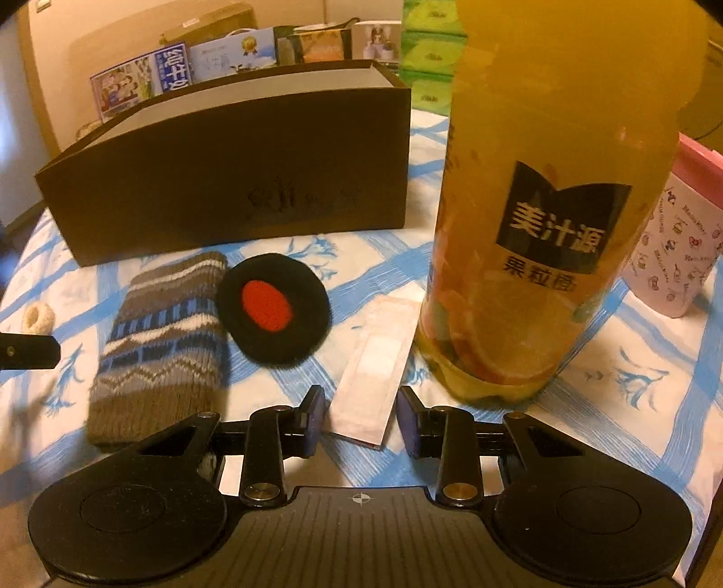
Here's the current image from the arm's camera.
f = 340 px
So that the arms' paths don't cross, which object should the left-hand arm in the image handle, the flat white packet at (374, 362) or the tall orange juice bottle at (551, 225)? the flat white packet
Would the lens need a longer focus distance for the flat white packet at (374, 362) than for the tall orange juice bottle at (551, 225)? yes
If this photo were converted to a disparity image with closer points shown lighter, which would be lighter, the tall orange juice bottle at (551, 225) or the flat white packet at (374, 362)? the tall orange juice bottle
